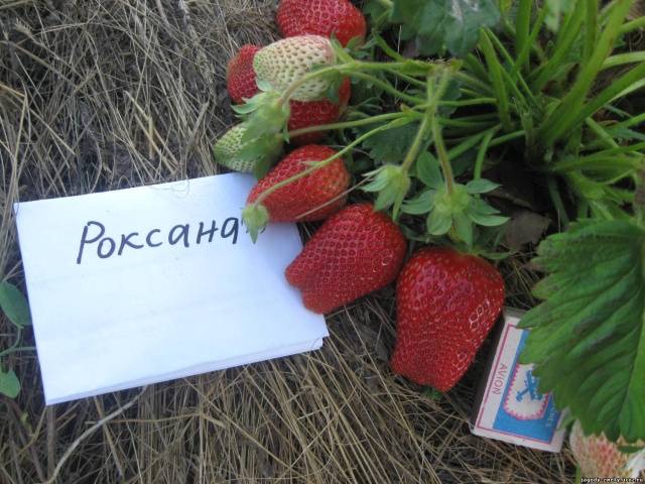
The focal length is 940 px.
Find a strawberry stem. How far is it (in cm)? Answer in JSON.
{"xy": [325, 161], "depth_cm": 33.7}
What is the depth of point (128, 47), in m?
0.394
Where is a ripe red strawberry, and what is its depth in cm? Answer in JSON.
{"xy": [443, 315], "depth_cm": 35.6}
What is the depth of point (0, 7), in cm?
38.4
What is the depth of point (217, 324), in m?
0.373
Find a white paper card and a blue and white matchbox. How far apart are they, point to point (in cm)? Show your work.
White paper card: pixel (156, 285), depth ≈ 37.1 cm
Blue and white matchbox: pixel (516, 396), depth ≈ 37.8 cm
Gap across the image ≈ 15.0 cm
Depth gap = 37.8 − 37.1 = 0.7 cm
Total distance = √(gap across the image² + depth gap²) = √(15.0² + 0.7²) = 15.0 cm
